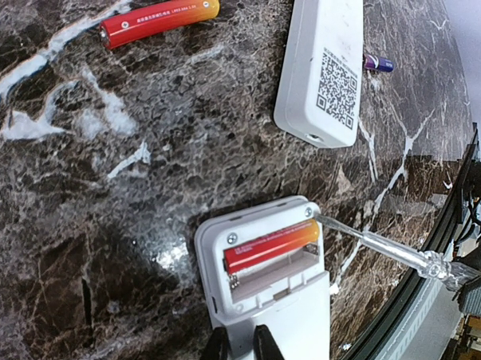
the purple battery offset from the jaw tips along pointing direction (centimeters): 9.9
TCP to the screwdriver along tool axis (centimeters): 1.4
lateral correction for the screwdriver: right
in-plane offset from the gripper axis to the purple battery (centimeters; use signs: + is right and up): 8.2, 10.2
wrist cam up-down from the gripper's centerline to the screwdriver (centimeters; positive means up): 1.8
